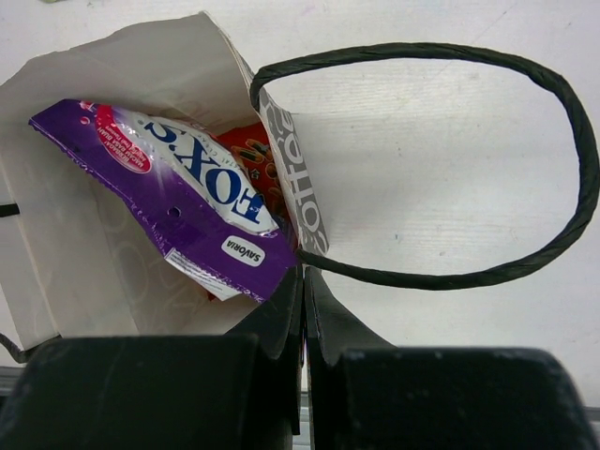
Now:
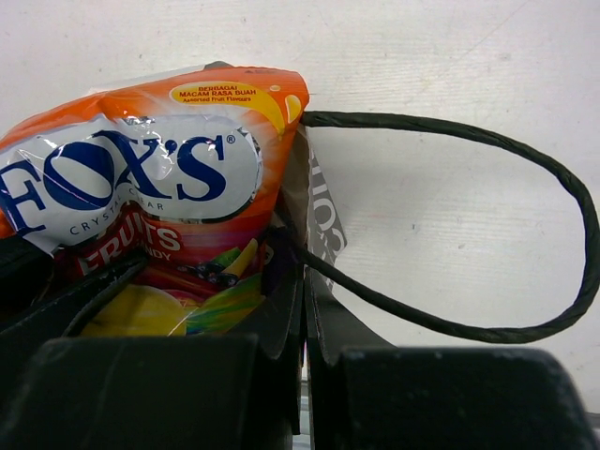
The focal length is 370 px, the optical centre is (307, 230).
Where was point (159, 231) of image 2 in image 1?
moved
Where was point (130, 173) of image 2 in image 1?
moved
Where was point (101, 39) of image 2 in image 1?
hidden
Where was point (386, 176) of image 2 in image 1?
[368, 189]
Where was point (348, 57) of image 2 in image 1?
[328, 78]
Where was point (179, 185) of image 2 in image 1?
moved
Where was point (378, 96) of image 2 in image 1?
[357, 114]
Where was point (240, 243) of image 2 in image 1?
moved
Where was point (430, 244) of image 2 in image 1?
[413, 252]
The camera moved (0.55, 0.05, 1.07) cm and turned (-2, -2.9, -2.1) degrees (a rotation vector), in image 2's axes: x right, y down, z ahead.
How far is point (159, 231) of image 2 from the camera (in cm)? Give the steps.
Match in image 1: it moved, so can't triangulate
Estimated depth ≈ 11.3 cm
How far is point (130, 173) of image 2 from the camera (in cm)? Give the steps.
Match in image 1: it moved, so can't triangulate
Estimated depth ≈ 10.3 cm
